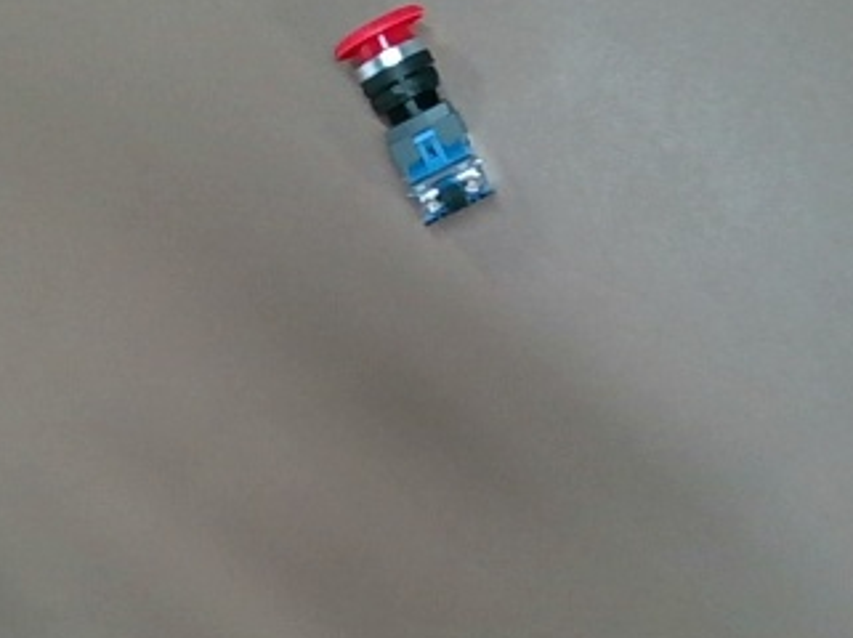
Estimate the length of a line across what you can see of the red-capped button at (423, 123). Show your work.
Real size ~ 7.7 cm
Opposite edges: (372, 20), (464, 205)
Size in pixels = sqrt((464 - 372)**2 + (205 - 20)**2) = 207 px
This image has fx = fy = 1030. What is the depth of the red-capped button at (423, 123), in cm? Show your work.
Distance from the camera = focal length * real size / size in pixels = 1030 * 7.7 / 207 = 38.3 cm
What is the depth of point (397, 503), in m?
0.44
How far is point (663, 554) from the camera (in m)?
0.42
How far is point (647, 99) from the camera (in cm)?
39.9
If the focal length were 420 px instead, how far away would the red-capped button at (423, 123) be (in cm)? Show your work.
Distance from the camera = focal length * real size / size in pixels = 420 * 7.7 / 207 = 15.6 cm
